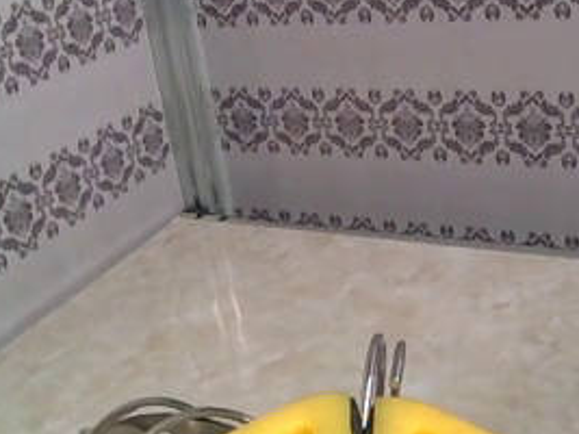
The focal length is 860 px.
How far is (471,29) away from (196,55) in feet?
0.960

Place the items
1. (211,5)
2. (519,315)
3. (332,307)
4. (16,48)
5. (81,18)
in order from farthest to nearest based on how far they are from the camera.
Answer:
(211,5) → (81,18) → (16,48) → (332,307) → (519,315)

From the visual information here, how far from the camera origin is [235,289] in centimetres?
70.4

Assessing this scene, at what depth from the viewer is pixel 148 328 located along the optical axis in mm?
672

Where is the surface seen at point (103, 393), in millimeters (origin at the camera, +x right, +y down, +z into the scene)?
(-125, 118, 603)

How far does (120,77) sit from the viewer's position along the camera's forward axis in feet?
2.696

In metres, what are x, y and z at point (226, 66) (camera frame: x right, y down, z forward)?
(-0.062, -0.152, 0.858)

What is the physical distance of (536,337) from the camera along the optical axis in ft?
1.891

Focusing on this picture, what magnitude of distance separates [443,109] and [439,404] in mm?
316

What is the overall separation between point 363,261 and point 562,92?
0.721 ft

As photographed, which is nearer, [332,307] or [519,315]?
[519,315]

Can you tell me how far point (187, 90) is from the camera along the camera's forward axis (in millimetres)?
870

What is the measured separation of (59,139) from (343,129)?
10.27 inches

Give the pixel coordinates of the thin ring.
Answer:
(380, 367)

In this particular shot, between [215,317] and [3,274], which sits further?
[3,274]

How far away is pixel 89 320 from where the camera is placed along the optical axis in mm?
698

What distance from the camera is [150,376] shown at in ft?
2.009

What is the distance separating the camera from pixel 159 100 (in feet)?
2.871
